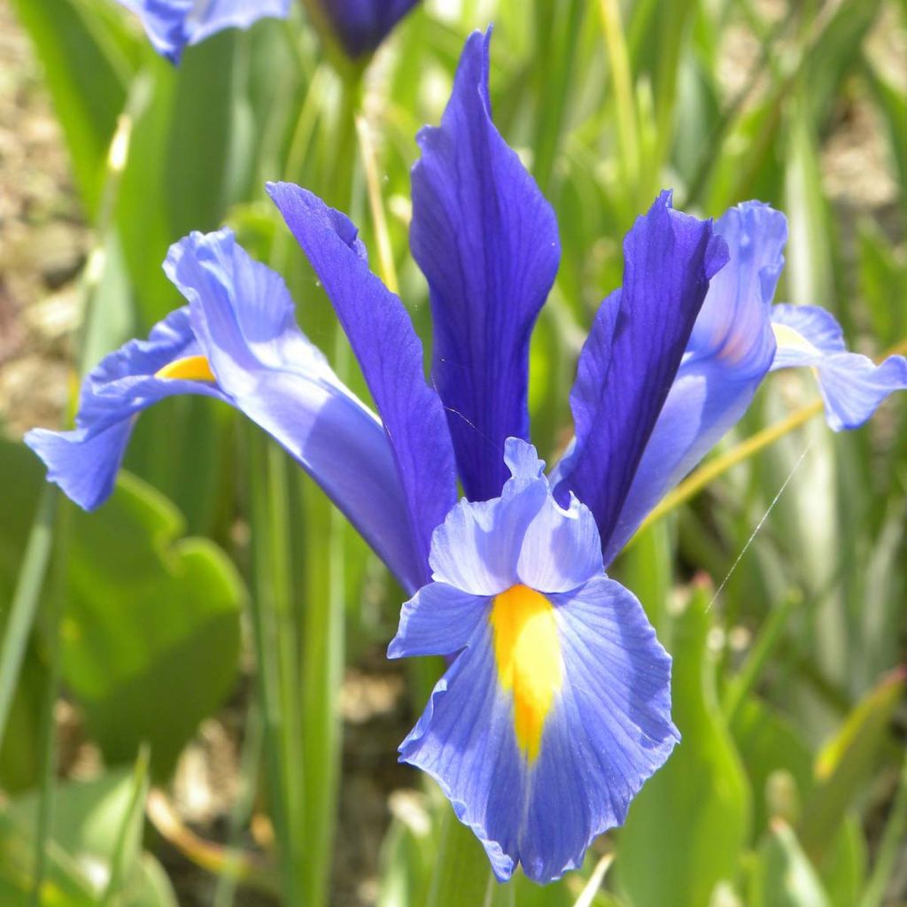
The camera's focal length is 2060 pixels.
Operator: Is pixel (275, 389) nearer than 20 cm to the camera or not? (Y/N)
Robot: N
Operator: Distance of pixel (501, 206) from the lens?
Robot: 25.2 cm
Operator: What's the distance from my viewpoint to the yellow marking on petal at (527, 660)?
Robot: 22.5 cm
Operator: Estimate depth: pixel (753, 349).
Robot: 26.2 cm
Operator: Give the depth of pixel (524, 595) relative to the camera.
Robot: 23.0 cm
